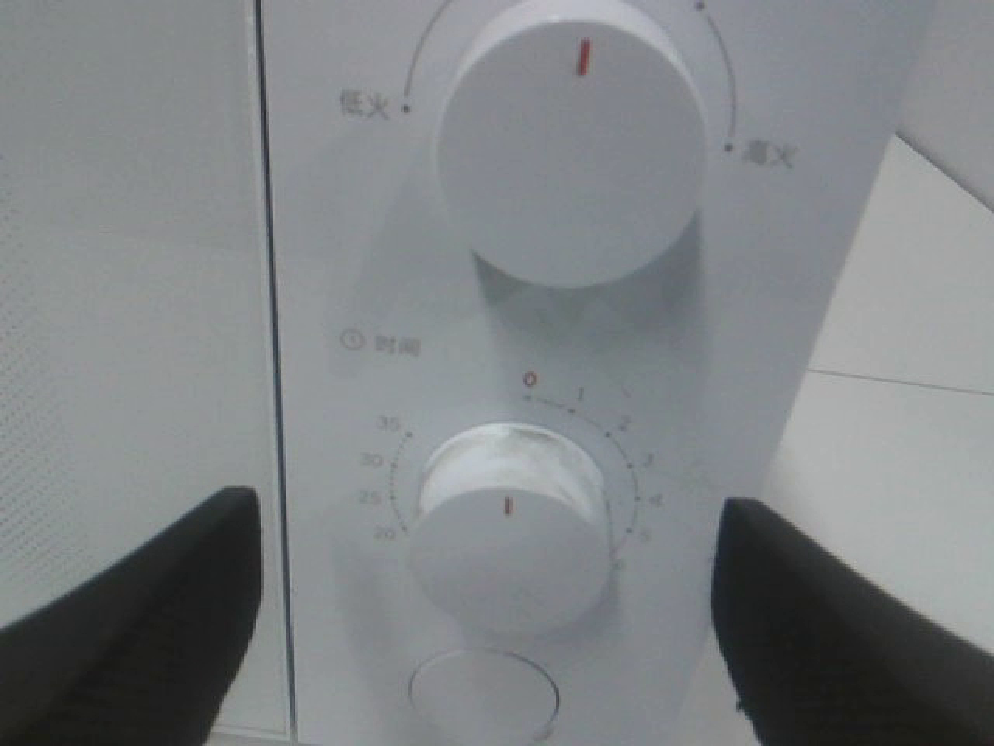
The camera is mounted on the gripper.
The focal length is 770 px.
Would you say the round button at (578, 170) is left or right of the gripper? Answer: Should be right.
